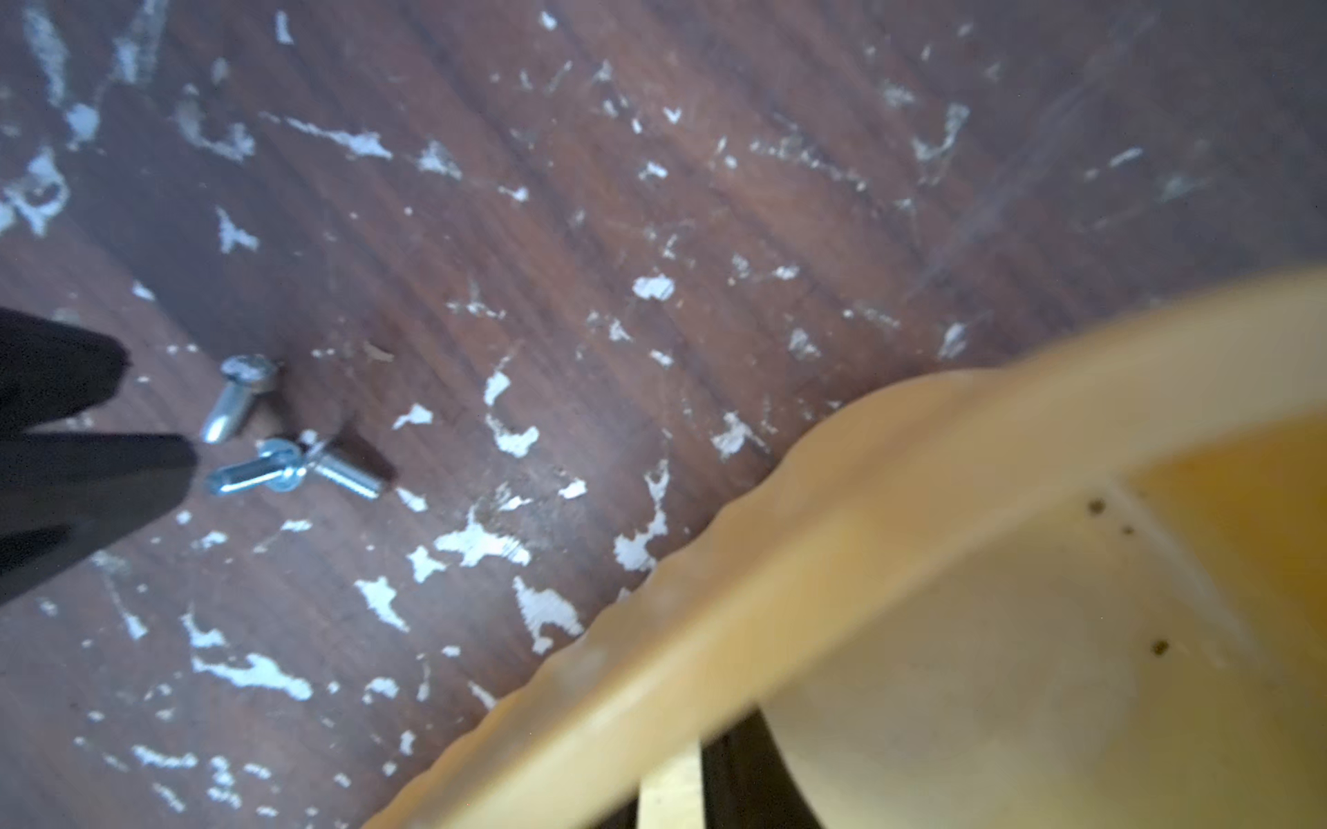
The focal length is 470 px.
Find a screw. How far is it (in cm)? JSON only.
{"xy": [251, 372], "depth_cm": 10.4}
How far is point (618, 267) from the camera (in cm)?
9.1
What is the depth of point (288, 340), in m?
0.104
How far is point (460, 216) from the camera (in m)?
0.094
